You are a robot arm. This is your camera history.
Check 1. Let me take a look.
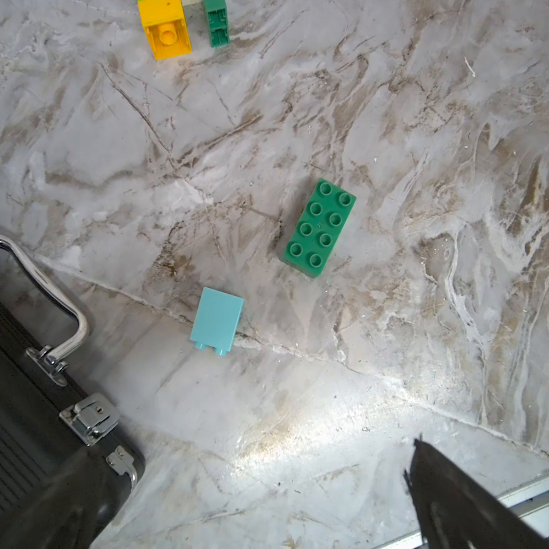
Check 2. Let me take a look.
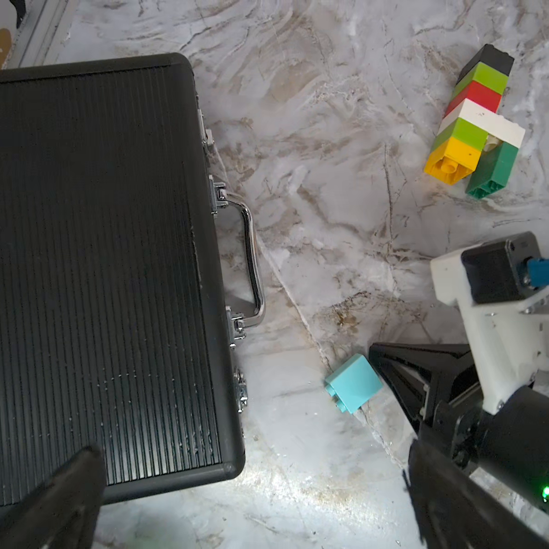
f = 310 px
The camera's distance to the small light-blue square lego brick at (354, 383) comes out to 0.271m.
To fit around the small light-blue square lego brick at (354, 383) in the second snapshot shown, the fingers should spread 0.042m.
